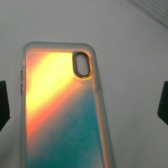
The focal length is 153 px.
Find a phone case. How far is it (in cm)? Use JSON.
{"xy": [61, 113], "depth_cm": 13.8}
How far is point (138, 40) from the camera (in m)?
0.197
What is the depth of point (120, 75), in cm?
16.8
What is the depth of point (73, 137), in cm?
13.2
